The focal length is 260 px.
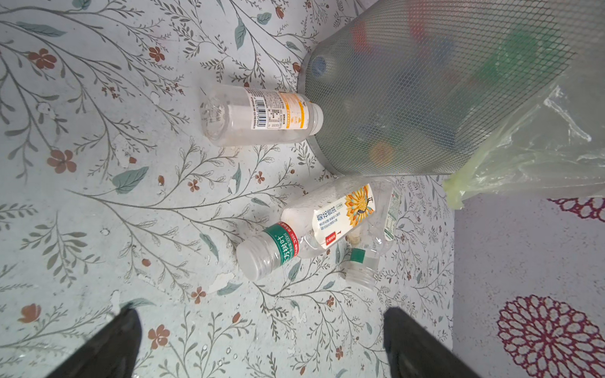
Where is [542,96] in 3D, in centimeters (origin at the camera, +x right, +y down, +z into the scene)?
(16.3, -6.0, 20.2)

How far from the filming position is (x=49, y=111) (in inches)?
6.76

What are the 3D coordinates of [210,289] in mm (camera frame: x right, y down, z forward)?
(-97, 97, 261)

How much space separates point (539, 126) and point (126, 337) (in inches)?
10.96

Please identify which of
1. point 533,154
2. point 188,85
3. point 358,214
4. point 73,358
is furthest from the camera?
point 358,214

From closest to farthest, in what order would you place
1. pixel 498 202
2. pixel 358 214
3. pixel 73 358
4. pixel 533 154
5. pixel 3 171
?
pixel 73 358 → pixel 3 171 → pixel 533 154 → pixel 358 214 → pixel 498 202

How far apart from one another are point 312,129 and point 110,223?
0.233m

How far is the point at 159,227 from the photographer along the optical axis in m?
0.227

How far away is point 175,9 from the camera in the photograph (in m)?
0.248

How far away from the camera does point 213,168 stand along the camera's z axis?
0.271 meters

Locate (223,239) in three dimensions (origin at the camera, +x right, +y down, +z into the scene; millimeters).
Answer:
(-88, 52, 275)

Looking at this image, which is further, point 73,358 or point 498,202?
point 498,202

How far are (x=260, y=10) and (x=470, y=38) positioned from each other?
0.244 metres

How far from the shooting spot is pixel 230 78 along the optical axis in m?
0.293

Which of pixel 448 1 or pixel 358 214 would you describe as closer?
pixel 448 1

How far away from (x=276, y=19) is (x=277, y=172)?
0.204 m

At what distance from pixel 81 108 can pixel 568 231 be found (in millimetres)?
960

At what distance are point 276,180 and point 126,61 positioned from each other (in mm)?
202

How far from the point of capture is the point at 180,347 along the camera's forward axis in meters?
0.238

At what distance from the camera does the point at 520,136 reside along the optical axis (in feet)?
0.729

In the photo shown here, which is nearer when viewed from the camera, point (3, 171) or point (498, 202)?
point (3, 171)

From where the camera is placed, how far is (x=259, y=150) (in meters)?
0.318

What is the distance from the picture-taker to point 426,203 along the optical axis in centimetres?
67.9
